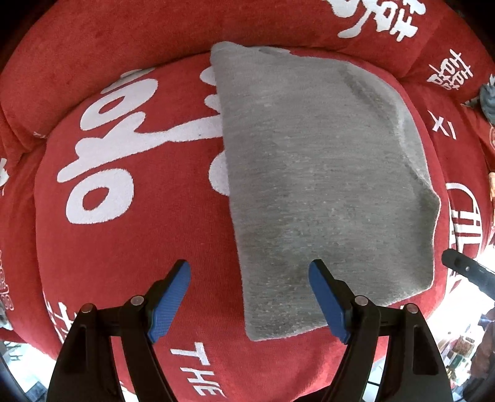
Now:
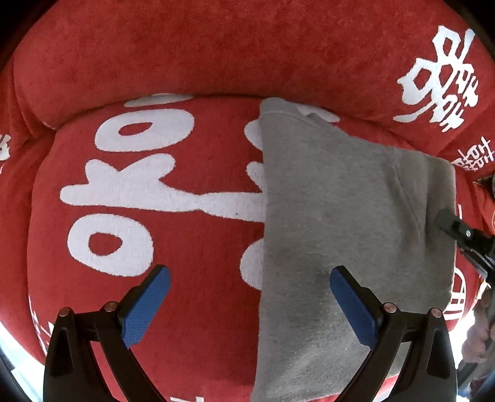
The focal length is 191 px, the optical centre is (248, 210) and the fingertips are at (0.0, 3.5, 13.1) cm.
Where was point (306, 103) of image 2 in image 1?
[252, 45]
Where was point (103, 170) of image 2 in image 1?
[89, 143]
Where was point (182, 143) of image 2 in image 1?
[150, 100]
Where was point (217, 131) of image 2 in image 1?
[176, 83]
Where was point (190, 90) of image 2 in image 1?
[149, 61]
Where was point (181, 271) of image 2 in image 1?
[158, 196]
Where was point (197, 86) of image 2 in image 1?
[153, 55]
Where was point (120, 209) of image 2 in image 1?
[105, 165]
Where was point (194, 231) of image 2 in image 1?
[165, 160]
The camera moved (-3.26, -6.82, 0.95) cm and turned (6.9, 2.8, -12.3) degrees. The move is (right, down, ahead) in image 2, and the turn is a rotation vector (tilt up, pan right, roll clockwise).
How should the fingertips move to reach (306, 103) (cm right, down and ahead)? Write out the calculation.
In image 1: (252, 45)
Lens distortion: too large to triangulate
Depth ≈ 21.8 cm
Right of the camera ≈ 7.7 cm
Down from the camera ≈ -14.4 cm
Offset = (right, down, depth) - fingertips = (7.7, -14.4, 21.8) - (0.0, 3.5, 13.1) = (7.7, -17.9, 8.7) cm
Between the fingers? no
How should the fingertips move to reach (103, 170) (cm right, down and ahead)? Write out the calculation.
In image 1: (89, 143)
Lens distortion: too large to triangulate
Depth ≈ 17.4 cm
Right of the camera ≈ -17.1 cm
Down from the camera ≈ -4.7 cm
Offset = (right, down, depth) - fingertips = (-17.1, -4.7, 17.4) - (0.0, 3.5, 13.1) = (-17.1, -8.2, 4.3) cm
Between the fingers? no
